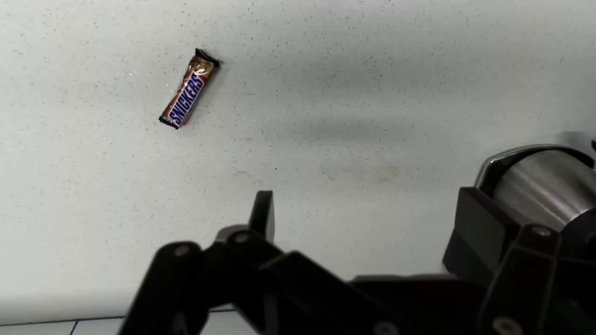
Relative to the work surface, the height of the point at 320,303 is 0.42 m.
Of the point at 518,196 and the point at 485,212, the point at 518,196 is lower.
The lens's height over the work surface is 0.47 m.
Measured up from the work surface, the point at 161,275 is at 0.40 m.
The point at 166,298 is 0.41 m above the work surface.
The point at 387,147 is 0.00 m above the work surface.
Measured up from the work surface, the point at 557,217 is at 0.12 m.
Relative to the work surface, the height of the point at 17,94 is 0.00 m.
